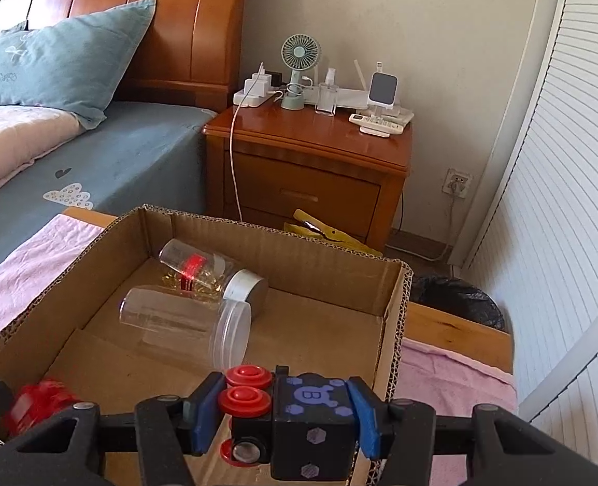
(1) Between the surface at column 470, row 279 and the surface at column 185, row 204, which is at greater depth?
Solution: surface at column 470, row 279
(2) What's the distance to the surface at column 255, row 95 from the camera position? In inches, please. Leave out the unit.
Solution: 37.7
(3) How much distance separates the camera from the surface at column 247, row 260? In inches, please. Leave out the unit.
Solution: 13.2
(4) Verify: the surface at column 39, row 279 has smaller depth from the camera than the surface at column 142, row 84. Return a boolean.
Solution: true
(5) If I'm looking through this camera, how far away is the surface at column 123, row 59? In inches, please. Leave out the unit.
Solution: 34.8
